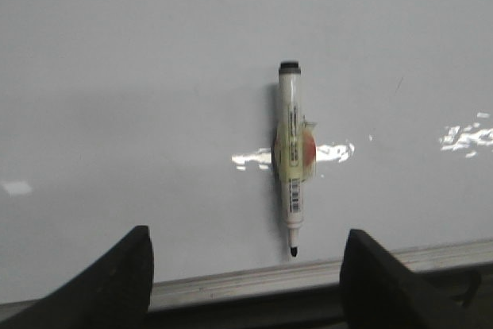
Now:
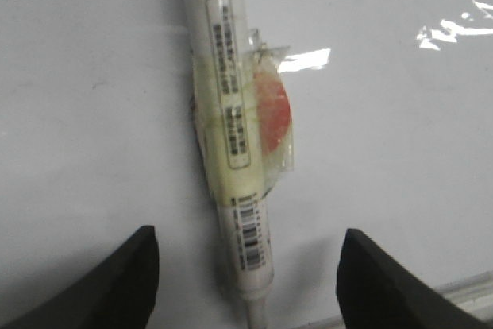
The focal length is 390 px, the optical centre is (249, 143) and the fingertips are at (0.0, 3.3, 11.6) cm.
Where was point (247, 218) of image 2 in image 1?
[294, 188]
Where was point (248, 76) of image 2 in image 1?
[300, 131]
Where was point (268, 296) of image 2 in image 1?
[300, 228]
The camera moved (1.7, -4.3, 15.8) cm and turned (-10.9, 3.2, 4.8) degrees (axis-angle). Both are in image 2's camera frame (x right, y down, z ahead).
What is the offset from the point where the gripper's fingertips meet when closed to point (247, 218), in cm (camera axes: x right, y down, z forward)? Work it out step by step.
In image 1: (294, 188)
Lens distortion: small
With the camera's turn undone = (294, 188) rotated by (10.9, -3.2, -4.8) degrees = (272, 111)
Shift in y = 111 - 218 = -107 px
Pixels from centre = 111 - 143 = -32 px
Depth = (focal length * move down - pixels from centre * move ahead) / shift = (390 * (-4.3) - (-32) * 15.8) / (-107) = (-1677 - (-505.6)) / (-107) = -1171.4 / (-107) = 10.9 cm
Right of the camera = (x - centre x) * depth / focal length = (247 - 249) * 10.9 / 390 = -0.1 cm
Down from the camera = (y - centre y) * depth / focal length = (218 - 143) * 10.9 / 390 = 2.1 cm
Offset = (right, down, depth) - fingertips = (-0.1, 2.1, 10.9) - (0.0, 3.3, 11.6) = (-0.1, -1.2, -0.7) cm
Between the fingers? maybe
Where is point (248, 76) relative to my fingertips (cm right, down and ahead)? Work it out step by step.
In image 1: (300, 131)
Lens distortion: small
With the camera's turn undone = (300, 131) rotated by (10.9, -3.2, -4.8) degrees = (275, 52)
Shift in x = 275 - 248 = 27 px
Pixels from centre = 275 - 249 = 26 px
Depth = (focal length * move right - pixels from centre * move ahead) / shift = (390 * 1.7 - 26 * 15.8) / 27 = (663 - 410.8) / 27 = 252.2 / 27 = 9.3 cm
Right of the camera = (x - centre x) * depth / focal length = (248 - 249) * 9.3 / 390 = 0.0 cm
Down from the camera = (y - centre y) * depth / focal length = (76 - 143) * 9.3 / 390 = -1.6 cm
Offset = (right, down, depth) - fingertips = (0.0, -1.6, 9.3) - (0.0, 3.3, 11.6) = (0.0, -4.9, -2.3) cm
Between the fingers? no
